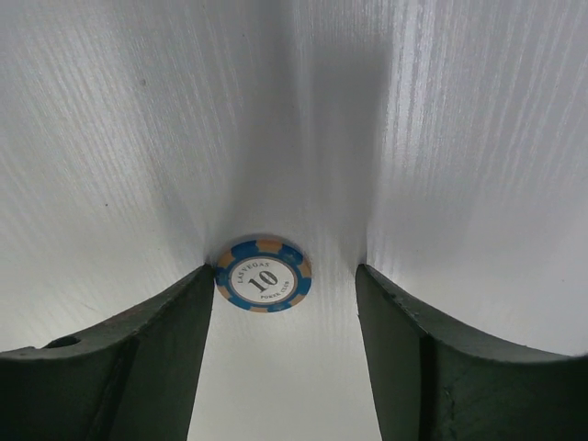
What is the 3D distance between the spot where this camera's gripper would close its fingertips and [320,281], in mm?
16

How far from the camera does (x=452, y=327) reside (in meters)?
0.085

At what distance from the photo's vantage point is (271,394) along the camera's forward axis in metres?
0.208

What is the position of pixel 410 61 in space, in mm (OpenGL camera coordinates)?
(33, 46, -101)

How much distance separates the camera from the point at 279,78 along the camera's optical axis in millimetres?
103

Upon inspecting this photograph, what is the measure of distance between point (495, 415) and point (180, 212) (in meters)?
0.111

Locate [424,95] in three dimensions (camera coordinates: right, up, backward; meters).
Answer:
(0.039, 0.038, -0.106)

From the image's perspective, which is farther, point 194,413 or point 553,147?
point 194,413

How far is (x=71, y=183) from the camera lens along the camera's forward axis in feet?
0.406

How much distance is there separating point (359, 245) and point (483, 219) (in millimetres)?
47

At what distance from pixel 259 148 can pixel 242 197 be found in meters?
0.020

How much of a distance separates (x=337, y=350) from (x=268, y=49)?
0.143m

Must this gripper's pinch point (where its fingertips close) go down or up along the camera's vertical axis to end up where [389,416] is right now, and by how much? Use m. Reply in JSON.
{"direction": "down", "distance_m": 0.034}

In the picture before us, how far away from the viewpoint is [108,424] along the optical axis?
0.064 metres

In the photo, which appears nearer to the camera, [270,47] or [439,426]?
[439,426]

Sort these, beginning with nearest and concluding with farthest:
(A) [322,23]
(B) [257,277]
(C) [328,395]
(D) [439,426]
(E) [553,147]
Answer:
(D) [439,426] → (A) [322,23] → (E) [553,147] → (B) [257,277] → (C) [328,395]

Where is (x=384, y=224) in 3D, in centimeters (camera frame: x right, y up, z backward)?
(3.4, 0.0, -13.5)

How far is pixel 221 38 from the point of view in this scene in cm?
9.7

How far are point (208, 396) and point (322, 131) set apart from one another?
0.564ft

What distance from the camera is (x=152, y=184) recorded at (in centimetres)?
12.4

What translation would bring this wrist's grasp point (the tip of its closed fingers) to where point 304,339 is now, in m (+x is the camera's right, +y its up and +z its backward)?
(0.009, -0.037, -0.028)

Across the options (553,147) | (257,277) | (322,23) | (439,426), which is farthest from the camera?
(257,277)

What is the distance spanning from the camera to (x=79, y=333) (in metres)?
0.080

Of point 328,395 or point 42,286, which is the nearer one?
point 42,286

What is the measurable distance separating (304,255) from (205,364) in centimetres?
9.2

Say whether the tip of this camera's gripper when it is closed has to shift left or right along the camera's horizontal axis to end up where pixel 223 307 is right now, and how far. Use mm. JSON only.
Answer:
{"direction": "left", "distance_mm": 28}

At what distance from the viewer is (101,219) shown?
0.133 m
